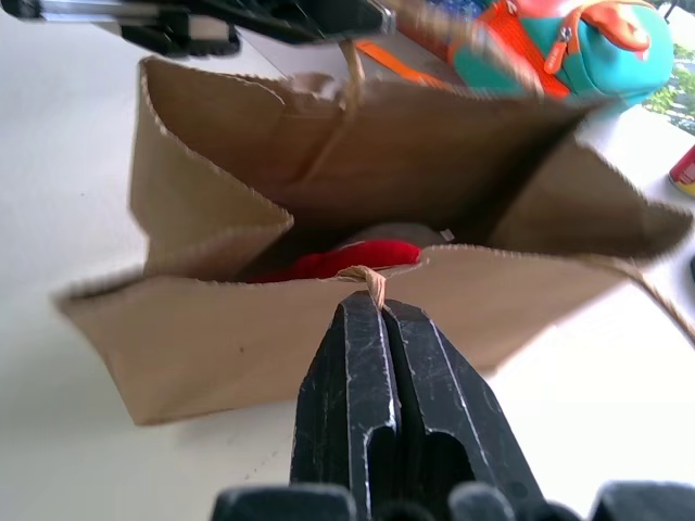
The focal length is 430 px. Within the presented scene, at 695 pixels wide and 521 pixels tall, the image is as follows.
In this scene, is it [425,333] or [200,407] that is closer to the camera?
[425,333]

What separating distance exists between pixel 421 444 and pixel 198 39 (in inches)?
6.42

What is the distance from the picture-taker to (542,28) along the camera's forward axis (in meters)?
0.392

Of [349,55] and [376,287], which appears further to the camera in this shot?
[349,55]

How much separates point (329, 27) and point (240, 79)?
0.035 meters

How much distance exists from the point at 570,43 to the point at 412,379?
43.0 centimetres

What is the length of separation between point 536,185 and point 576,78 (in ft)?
0.788

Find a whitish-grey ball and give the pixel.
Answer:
(397, 231)

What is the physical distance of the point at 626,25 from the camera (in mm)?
382

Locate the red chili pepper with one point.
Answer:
(348, 258)

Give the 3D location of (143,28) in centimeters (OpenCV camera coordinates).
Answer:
(-7.3, -8.6, 15.6)

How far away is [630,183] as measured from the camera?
188 mm

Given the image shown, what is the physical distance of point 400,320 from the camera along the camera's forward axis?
0.079 m

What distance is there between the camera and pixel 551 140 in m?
0.200

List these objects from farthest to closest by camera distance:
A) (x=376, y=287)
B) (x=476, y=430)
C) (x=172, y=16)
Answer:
(x=172, y=16) → (x=376, y=287) → (x=476, y=430)

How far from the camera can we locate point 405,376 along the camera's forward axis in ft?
0.217

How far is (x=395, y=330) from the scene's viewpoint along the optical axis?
3.02 inches

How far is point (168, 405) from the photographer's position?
7.35 inches

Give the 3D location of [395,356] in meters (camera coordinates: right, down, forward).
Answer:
(0.009, 0.016, 0.071)
